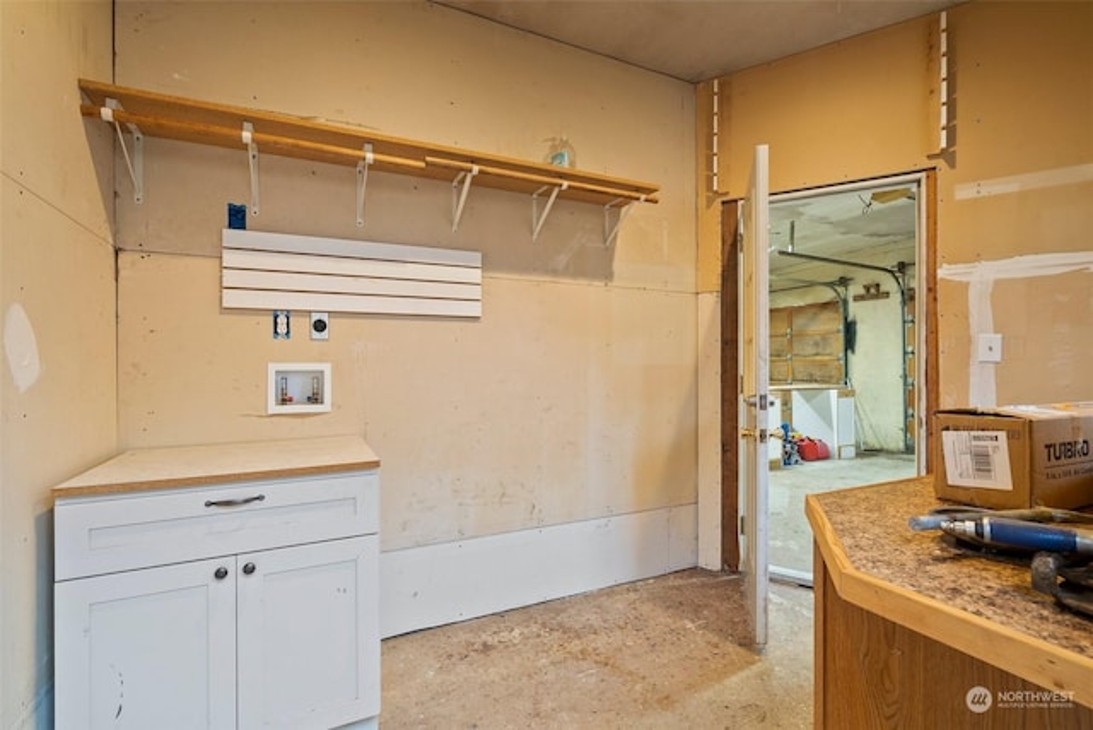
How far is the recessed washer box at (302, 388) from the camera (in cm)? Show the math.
Edges: (267, 388), (331, 388)
Physical span ≈ 25.6 cm
Span in the image = 331 − 267 = 64 px
Focal length ≈ 520 px
Distance = focal length × physical span / span in the image = 520 × 25.6 / 64 = 208.0 cm
